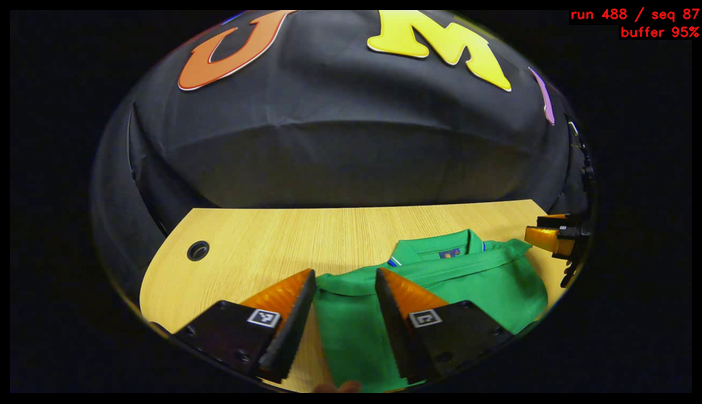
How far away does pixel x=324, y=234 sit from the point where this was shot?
0.265m

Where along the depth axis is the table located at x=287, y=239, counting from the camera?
0.255m

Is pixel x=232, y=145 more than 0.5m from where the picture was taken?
no

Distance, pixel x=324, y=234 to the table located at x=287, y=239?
0.061m

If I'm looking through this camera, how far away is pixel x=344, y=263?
0.217m

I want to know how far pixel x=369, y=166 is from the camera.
0.274m

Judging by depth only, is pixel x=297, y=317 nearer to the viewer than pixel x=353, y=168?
yes

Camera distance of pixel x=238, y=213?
0.309m

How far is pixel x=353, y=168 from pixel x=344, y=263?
0.169m

